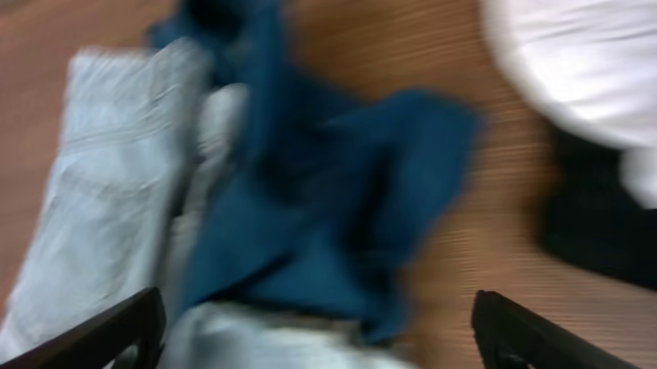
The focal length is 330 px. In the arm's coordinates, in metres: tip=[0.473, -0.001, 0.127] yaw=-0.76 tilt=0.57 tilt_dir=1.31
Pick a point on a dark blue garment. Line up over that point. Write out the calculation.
Dark blue garment: pixel (343, 185)
Spot straight below the gripper: (383, 248)
Error right in the picture ≈ -0.022 m
Error up in the picture ≈ 0.041 m
Picture right, in the arm's axes = (cos(yaw), sin(yaw)) = (cos(-0.76), sin(-0.76)) = (0.725, -0.689)
Picture up, in the arm's axes = (-sin(yaw), cos(yaw)) = (0.689, 0.725)
Move = error right * picture right + error up * picture up = -0.022 * (0.725, -0.689) + 0.041 * (0.689, 0.725) = (0.012, 0.045) m
Goal = tip + move = (0.473, -0.001) + (0.012, 0.045) = (0.485, 0.044) m
Distance to move = sqrt(0.012^2 + 0.045^2) = 0.047 m
Lined up to begin with (within 0.02 m)? 0.047 >= 0.02, so no
